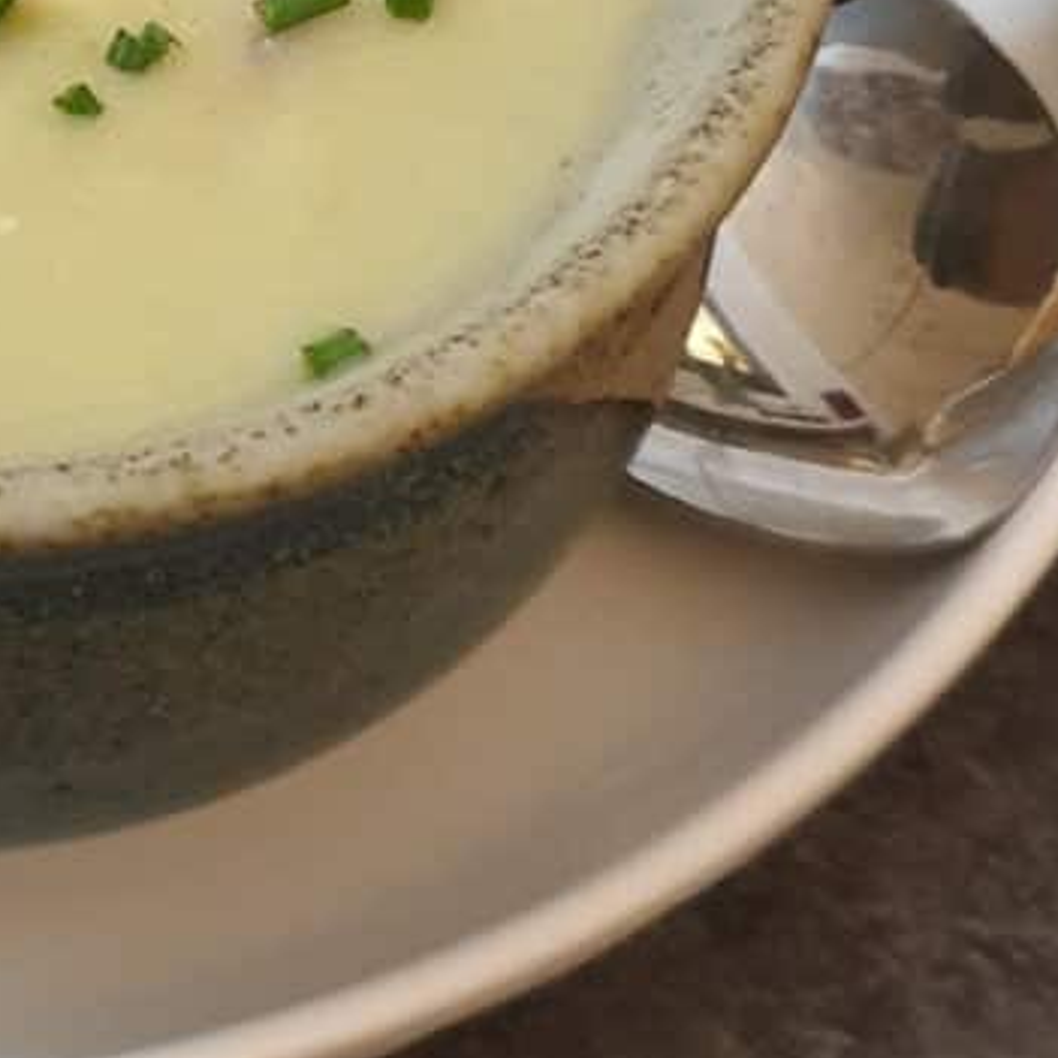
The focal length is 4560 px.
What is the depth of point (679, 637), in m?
0.352
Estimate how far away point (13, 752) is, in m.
0.311
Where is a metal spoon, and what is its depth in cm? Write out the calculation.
Position in the image: (890, 302)
Edge pixels: (809, 544), (978, 31)
Size in pixels = √((978 − 809)² + (544 − 31)²) = 540 px
Real size ≈ 4.3 cm
Distance from the camera = focal length × real size ÷ size in pixels = 4560 × 4.3 ÷ 540 = 36.3 cm
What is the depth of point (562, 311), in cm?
30.2
